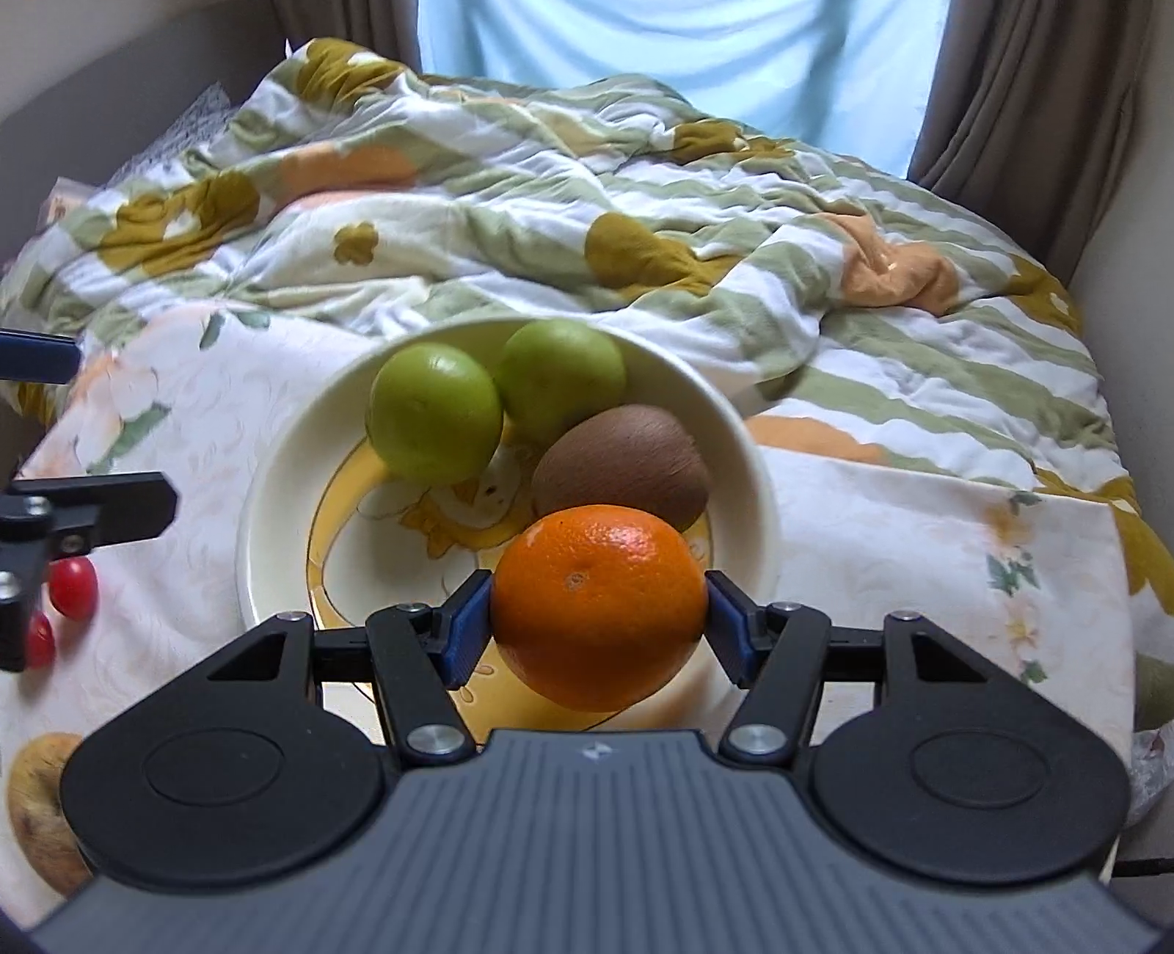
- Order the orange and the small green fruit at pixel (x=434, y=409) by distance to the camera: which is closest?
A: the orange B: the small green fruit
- A
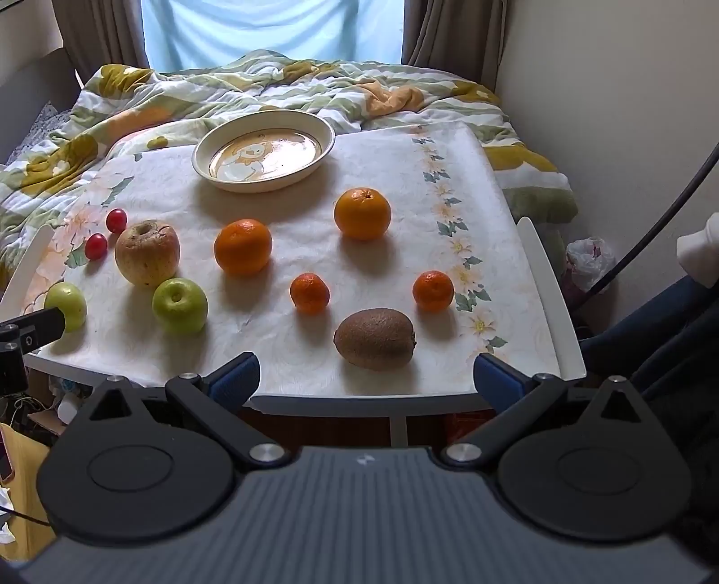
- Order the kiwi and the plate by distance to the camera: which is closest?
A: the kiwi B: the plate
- A
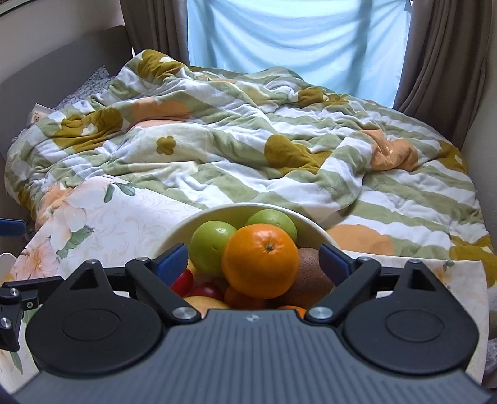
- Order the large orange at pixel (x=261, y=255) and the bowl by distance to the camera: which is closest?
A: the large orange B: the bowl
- A
